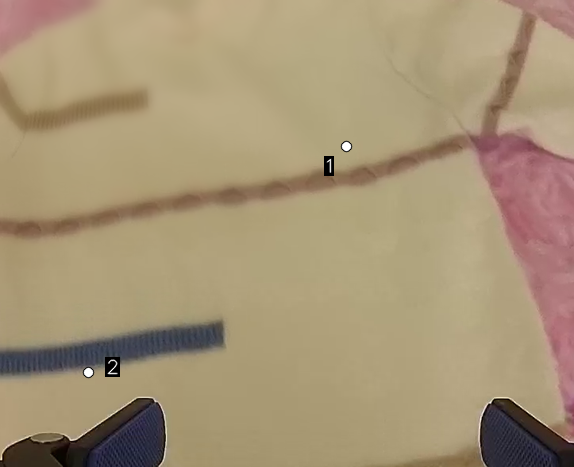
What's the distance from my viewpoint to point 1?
45.6 centimeters.

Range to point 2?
39.4 centimeters.

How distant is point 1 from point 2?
25.7 centimeters.

